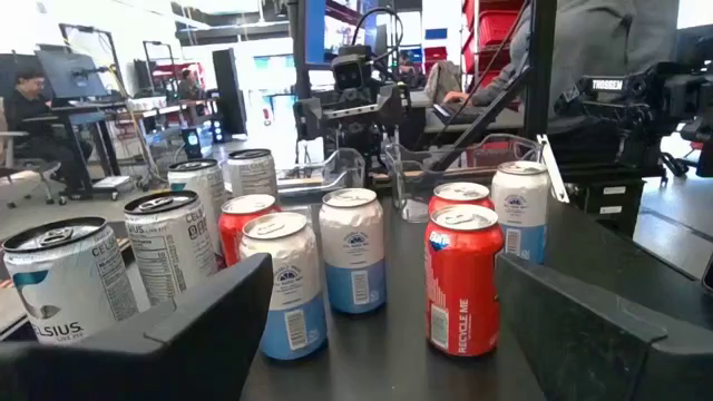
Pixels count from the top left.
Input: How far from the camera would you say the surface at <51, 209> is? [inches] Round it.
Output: 138 in
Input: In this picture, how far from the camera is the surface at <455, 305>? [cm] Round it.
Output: 29 cm
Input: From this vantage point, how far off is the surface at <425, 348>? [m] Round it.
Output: 0.32 m
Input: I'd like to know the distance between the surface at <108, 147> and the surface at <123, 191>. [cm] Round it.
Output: 69 cm
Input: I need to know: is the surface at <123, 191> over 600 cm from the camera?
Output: No
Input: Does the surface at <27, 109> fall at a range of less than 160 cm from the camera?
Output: No
